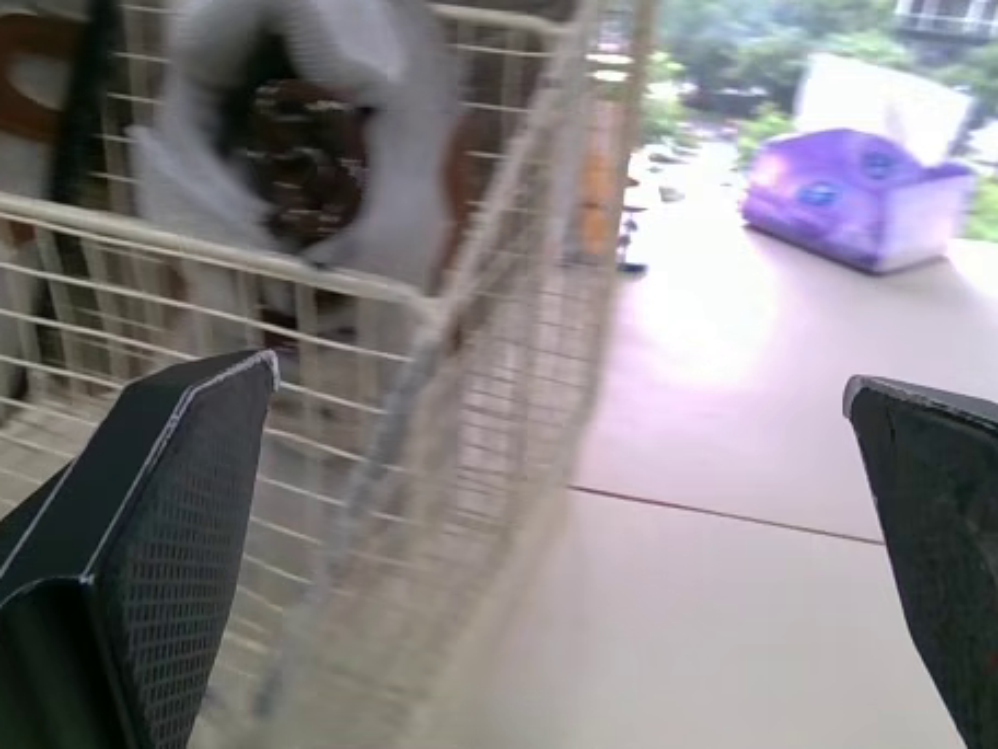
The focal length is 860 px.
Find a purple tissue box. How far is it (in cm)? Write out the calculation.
Position in the image: (848, 196)
Endpoints: (753, 162), (958, 232)
Size in pixels = sqrt((958 - 753)^2 + (232 - 162)^2) = 217 px
Actual size ≈ 15.7 cm
Depth = focal length * actual size / size in pixels = 860 * 15.7 / 217 = 62.2 cm
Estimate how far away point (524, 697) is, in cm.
21.9
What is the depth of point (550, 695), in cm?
22.0
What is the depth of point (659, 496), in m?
0.29
